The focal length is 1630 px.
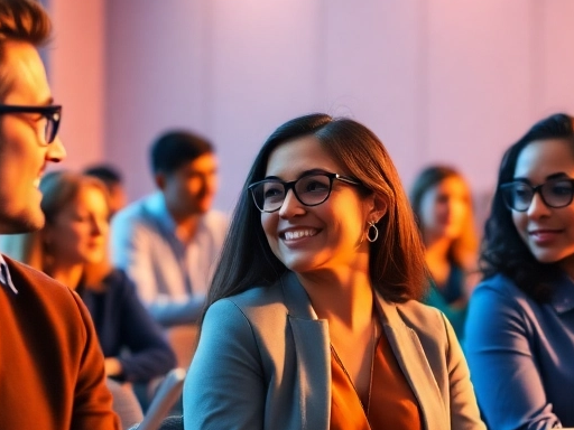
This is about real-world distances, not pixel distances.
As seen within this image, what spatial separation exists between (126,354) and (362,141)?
2.74 m

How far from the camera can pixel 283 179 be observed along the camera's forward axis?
289 cm

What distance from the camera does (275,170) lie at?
2928 millimetres

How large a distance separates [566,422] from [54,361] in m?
1.80

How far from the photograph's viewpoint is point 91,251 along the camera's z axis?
521 cm

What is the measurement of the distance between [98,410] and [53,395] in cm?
9

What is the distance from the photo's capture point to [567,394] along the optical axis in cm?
350

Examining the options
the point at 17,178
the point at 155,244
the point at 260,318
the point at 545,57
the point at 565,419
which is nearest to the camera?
the point at 17,178

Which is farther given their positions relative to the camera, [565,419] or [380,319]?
[565,419]

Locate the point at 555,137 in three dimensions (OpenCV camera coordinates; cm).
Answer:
(61, -18, 368)

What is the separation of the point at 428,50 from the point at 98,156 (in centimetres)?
251

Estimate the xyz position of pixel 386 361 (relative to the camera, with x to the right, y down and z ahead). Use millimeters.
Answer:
(178, 262, 2924)

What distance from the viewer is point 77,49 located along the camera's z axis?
11019 millimetres

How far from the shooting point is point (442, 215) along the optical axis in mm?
7059

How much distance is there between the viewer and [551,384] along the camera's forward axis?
3.51 metres

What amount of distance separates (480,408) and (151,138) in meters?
7.86

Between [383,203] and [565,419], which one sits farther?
[565,419]

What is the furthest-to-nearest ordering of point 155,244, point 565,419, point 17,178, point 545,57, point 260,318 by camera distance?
point 545,57 → point 155,244 → point 565,419 → point 260,318 → point 17,178

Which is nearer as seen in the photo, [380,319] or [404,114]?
[380,319]

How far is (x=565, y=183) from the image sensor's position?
11.8ft

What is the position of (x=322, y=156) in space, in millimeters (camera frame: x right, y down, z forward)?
(63, -105, 2908)

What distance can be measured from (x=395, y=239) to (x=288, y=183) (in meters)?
0.25

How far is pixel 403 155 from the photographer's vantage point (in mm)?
10350
